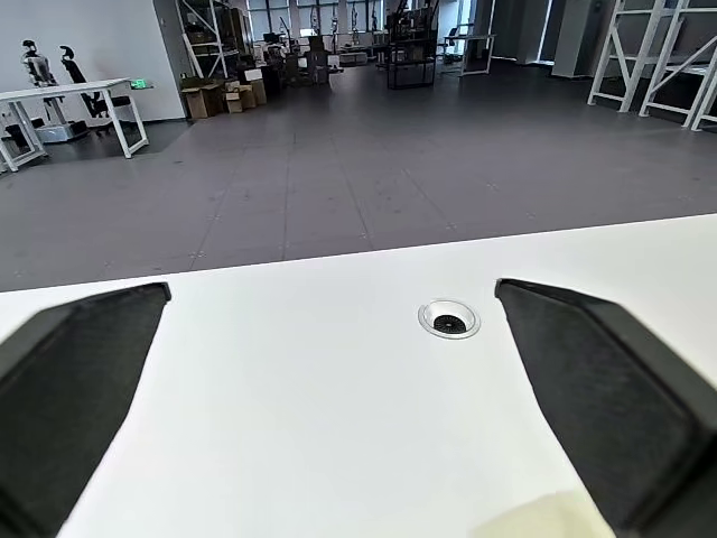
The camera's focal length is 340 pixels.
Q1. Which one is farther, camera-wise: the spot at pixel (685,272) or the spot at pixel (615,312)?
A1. spot at pixel (685,272)

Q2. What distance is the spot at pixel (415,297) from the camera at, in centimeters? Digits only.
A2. 39.9

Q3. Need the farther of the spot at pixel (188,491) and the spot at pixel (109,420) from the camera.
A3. spot at pixel (188,491)

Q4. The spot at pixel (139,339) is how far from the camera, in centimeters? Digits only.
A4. 8.7

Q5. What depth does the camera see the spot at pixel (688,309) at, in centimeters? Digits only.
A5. 35.5

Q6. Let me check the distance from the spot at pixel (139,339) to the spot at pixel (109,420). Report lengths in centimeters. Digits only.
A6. 2.0

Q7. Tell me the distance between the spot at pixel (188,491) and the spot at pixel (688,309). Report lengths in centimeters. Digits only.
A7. 49.6

